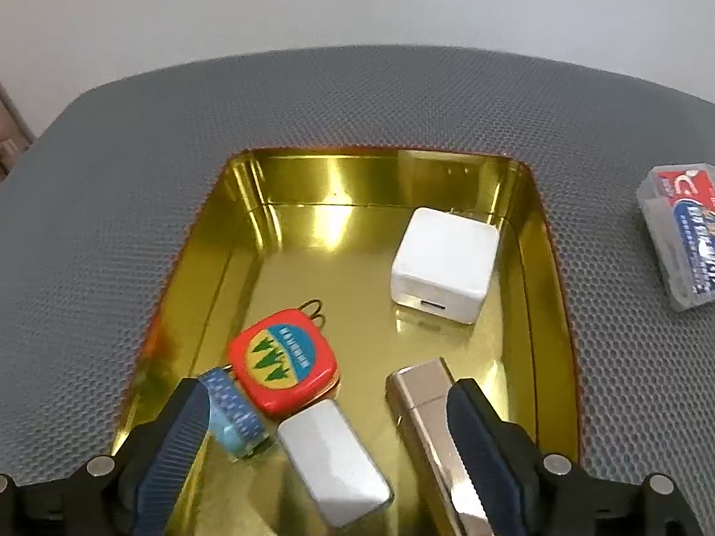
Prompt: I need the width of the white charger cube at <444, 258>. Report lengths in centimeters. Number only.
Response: 4.8

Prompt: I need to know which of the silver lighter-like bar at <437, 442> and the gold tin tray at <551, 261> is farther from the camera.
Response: gold tin tray

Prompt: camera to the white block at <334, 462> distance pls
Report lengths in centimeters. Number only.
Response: 15.5

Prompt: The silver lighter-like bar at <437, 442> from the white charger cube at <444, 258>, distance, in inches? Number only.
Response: 3.5

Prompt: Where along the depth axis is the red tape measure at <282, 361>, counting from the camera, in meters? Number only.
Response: 0.178

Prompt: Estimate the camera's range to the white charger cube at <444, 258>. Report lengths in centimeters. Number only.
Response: 19.0

